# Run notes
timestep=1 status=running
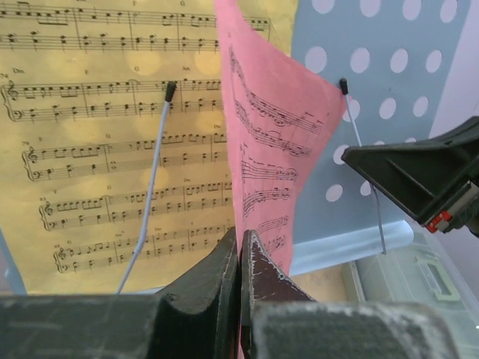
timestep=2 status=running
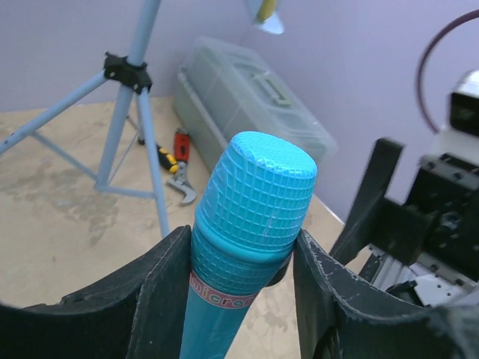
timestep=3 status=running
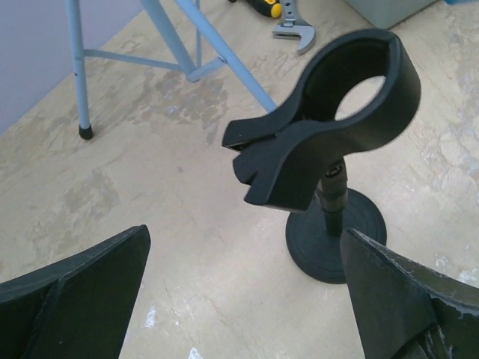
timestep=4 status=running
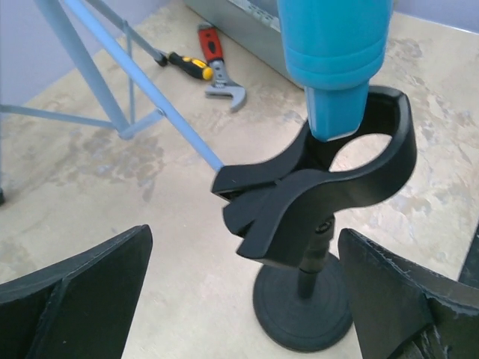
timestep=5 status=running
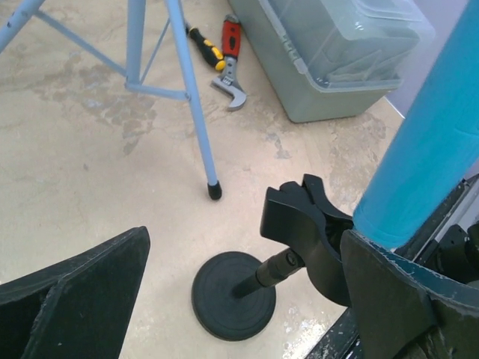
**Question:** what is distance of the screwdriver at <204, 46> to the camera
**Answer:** About 0.588 m.

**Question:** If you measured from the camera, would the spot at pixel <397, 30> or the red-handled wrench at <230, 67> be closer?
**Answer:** The spot at pixel <397, 30>.

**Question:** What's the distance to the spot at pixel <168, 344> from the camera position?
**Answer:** About 0.370 m.

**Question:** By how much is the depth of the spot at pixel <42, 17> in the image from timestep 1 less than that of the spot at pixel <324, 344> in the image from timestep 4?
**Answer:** 0.120 m.

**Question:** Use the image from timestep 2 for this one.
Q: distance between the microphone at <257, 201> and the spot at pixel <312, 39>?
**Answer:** About 0.842 m.

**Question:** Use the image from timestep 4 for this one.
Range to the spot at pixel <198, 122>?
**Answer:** About 0.507 m.

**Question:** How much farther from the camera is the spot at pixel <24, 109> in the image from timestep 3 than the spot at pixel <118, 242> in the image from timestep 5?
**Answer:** 0.477 m.

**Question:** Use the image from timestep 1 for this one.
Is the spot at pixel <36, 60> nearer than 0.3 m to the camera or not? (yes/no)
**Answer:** Yes.

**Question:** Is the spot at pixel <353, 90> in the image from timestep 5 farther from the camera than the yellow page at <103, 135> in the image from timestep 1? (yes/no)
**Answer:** Yes.

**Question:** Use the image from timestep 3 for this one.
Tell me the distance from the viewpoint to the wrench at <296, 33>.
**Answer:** About 0.480 m.

